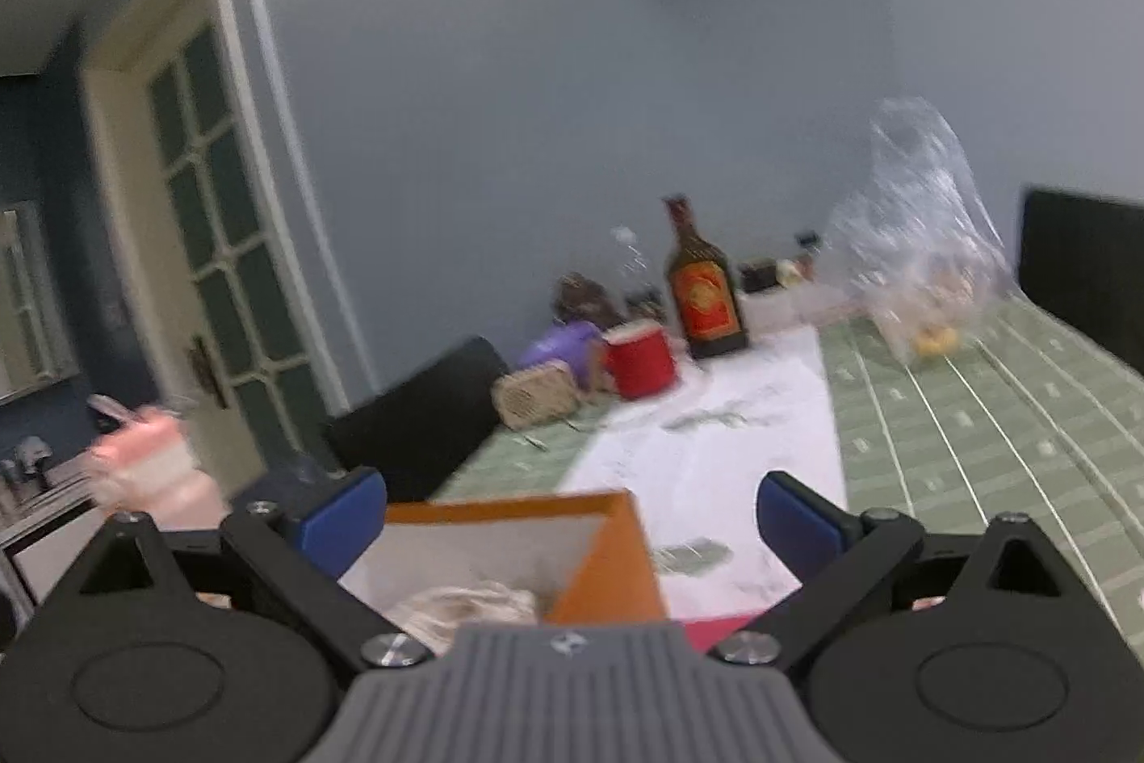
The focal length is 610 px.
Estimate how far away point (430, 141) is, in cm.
112.7
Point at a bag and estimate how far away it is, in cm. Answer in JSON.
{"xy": [911, 249], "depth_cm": 58.8}
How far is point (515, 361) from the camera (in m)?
1.189
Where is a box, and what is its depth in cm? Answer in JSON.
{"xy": [552, 540], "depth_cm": 34.5}
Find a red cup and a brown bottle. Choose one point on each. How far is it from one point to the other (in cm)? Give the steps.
Red cup: at (638, 354), depth: about 80.4 cm
Brown bottle: at (701, 285), depth: about 86.4 cm
Difference across the image: about 13.8 cm
Depth difference = 86.4 - 80.4 = 6.0 cm
Straight-line distance = sqrt(difference across the image^2 + depth difference^2) = sqrt(13.8^2 + 6.0^2) = 15.0 cm
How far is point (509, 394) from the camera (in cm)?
86.1
